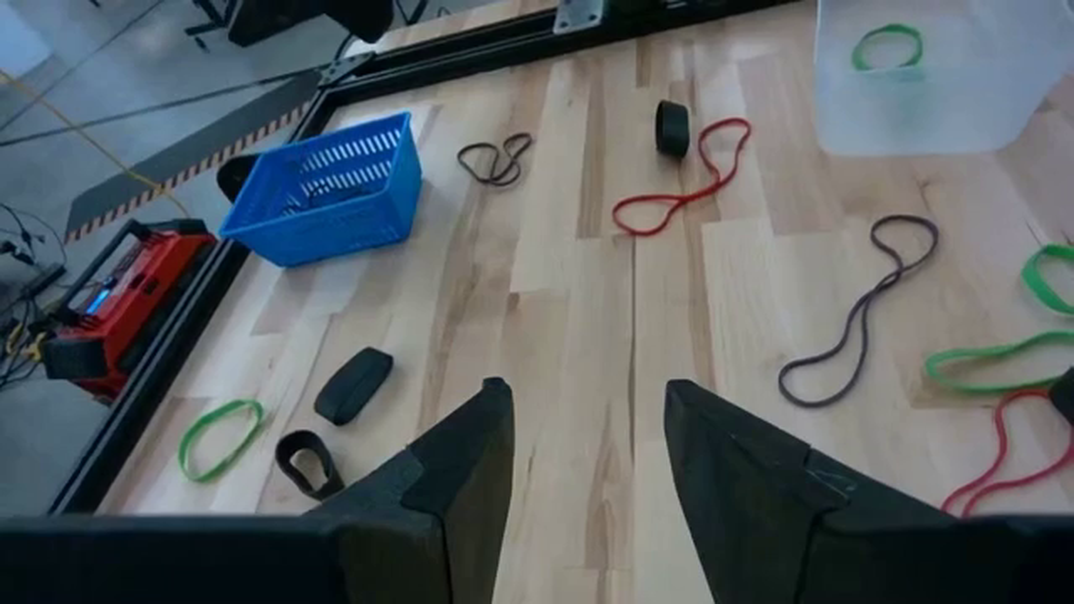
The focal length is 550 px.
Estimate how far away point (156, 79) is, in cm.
369.5
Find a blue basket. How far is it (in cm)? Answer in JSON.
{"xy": [326, 225], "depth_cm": 42.5}
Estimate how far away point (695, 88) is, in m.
0.463
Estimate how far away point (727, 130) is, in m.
0.418
